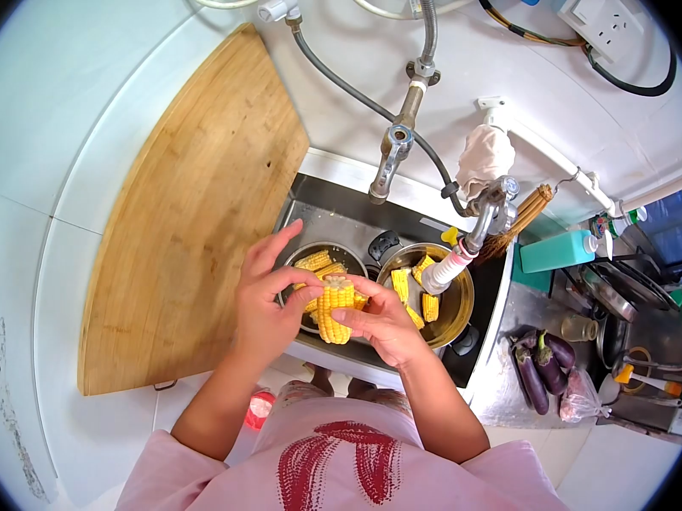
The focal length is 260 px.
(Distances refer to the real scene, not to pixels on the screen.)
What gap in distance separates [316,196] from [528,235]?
2.076 feet

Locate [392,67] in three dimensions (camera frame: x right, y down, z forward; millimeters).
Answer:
(80, -282, 313)

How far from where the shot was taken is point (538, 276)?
1.840ft

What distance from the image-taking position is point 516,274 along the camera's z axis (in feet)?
1.84

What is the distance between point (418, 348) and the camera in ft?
0.89

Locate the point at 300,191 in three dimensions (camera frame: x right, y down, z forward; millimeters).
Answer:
(-123, -198, 782)

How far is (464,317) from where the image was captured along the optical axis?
60.2 centimetres

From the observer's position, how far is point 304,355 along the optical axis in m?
0.53

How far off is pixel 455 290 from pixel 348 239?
13.36 inches

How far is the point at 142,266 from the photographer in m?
0.26

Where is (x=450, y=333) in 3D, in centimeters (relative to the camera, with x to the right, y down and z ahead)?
(27.8, 19.6, 60.1)

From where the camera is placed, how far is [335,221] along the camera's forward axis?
76.8 centimetres

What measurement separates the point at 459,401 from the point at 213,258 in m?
0.42

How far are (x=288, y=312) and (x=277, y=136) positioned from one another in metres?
0.36

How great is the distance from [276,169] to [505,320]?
25.17 inches

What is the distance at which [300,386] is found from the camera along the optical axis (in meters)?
0.69

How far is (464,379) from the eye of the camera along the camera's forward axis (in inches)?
20.88
